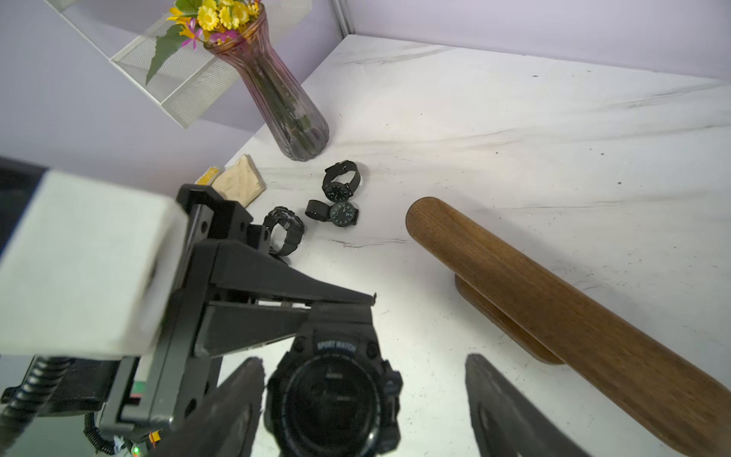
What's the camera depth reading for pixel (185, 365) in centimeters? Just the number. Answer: 10.2
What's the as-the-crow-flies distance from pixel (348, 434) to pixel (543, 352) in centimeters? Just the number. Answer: 23.5
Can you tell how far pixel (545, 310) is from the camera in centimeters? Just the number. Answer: 20.2
